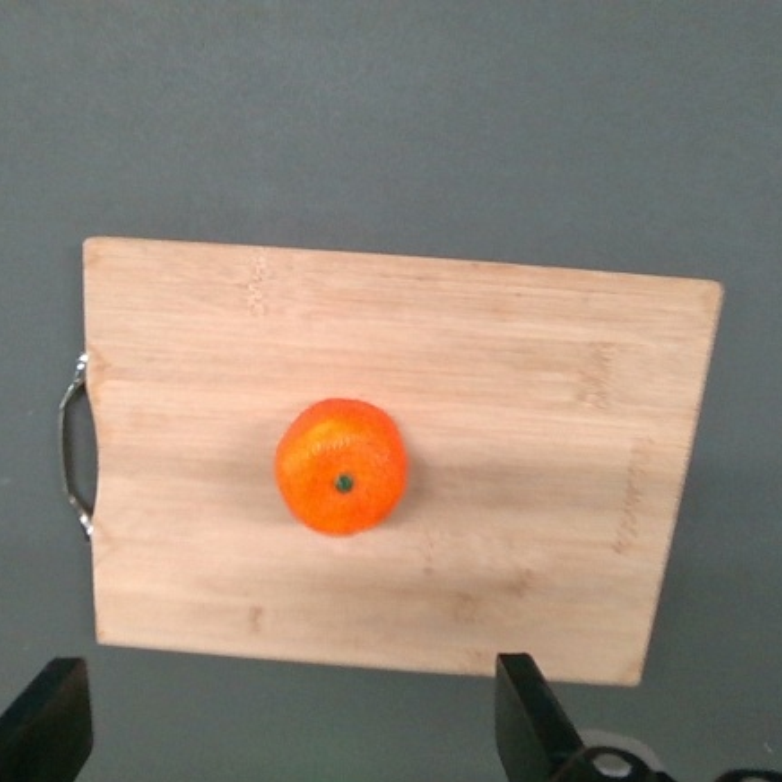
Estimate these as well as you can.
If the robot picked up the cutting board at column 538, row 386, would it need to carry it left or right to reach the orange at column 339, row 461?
left
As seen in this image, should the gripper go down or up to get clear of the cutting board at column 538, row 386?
down
